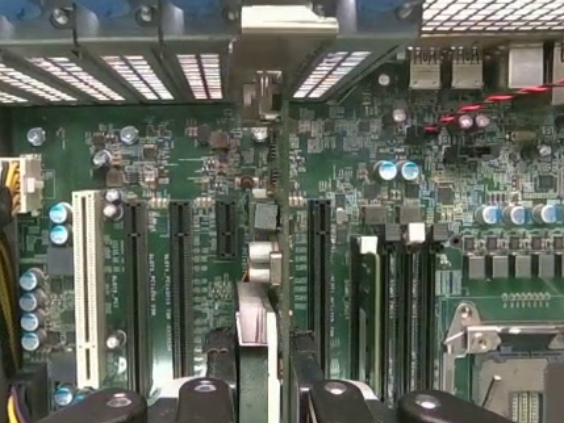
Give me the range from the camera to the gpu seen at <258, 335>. 138mm.
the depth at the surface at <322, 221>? 233mm.
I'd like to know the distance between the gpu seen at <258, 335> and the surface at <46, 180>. 139mm.
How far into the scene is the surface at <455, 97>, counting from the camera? 236mm.
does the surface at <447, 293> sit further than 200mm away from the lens Yes.
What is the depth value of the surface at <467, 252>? 244mm.
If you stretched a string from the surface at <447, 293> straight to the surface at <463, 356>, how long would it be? 30mm.
